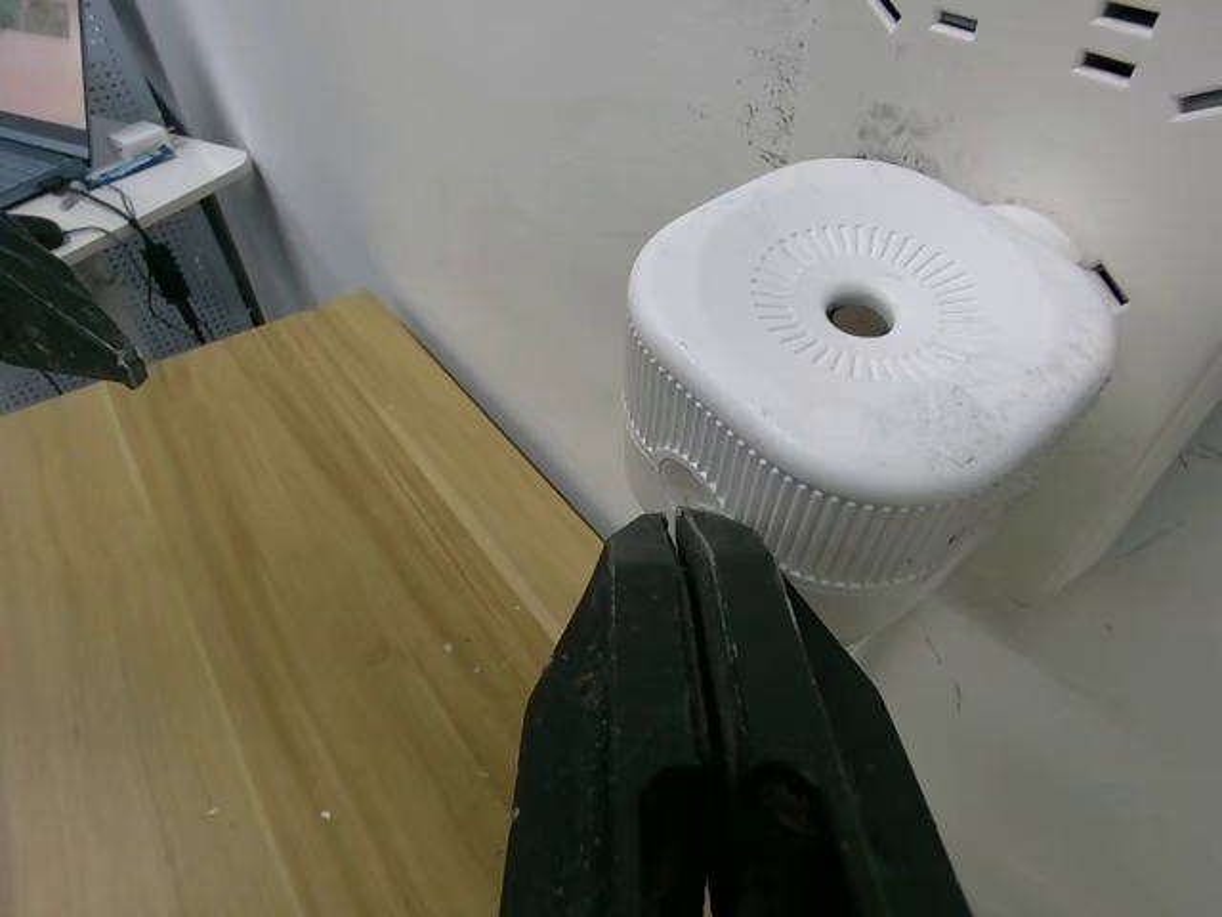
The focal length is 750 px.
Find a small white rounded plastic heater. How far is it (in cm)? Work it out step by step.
Position in the image: (863, 354)
Edge pixels: (651, 241), (1020, 491)
Apparent span = √((1020 - 651)² + (491 - 241)²) = 446 px
True span ≈ 5.5 cm
Distance from the camera = focal length × true span / apparent span = 750 × 5.5 / 446 = 9.2 cm
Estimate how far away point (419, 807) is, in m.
0.294
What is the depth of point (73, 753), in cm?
30.8
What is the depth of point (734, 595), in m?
0.071
